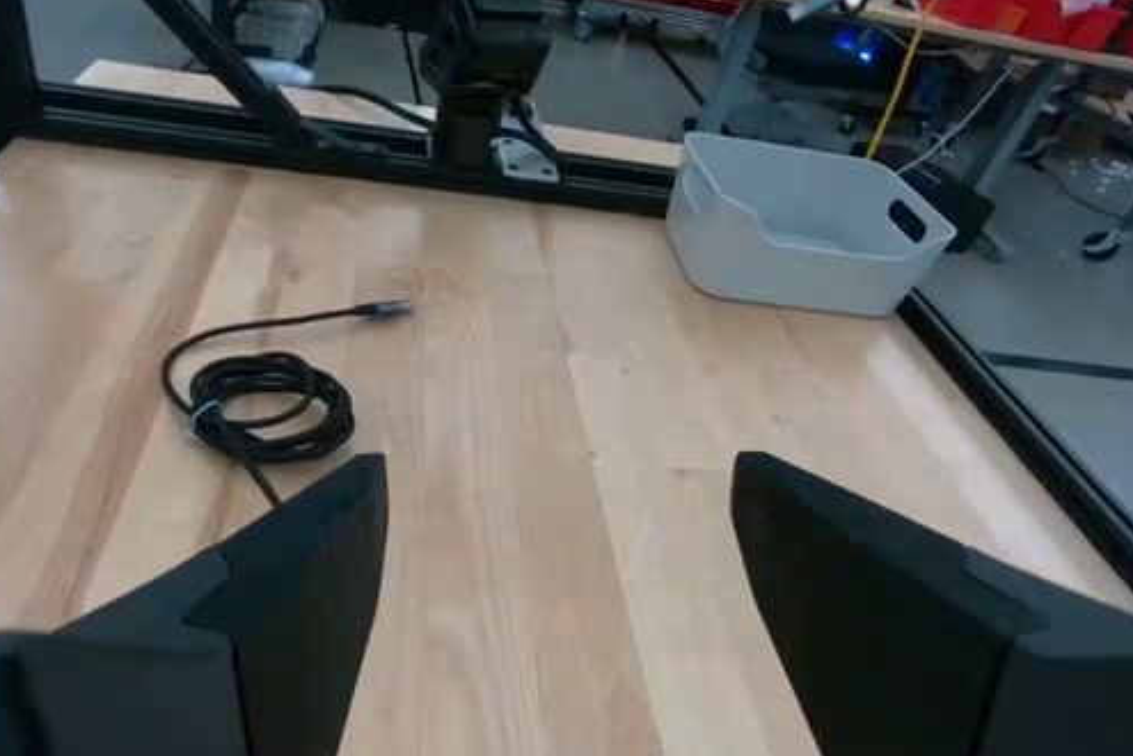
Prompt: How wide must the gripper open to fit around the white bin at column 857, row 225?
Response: 0.198 m

